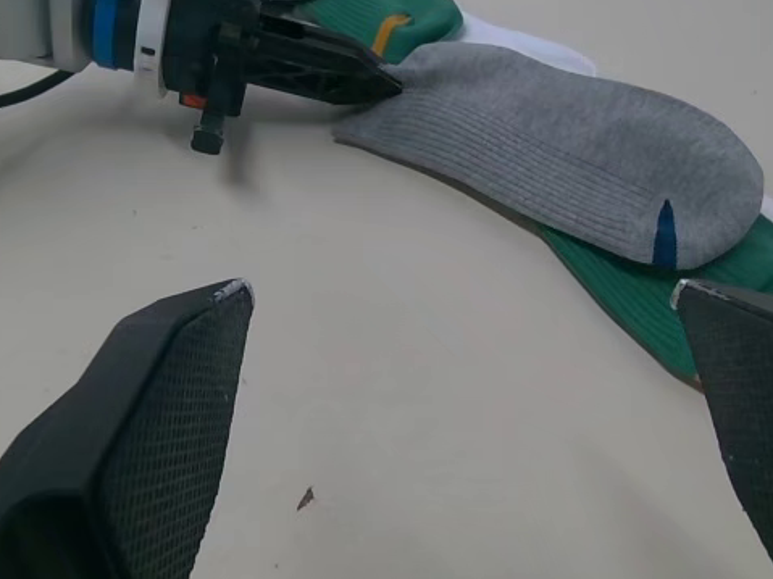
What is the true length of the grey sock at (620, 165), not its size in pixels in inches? 6.6
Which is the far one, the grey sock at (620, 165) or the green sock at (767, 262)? grey sock
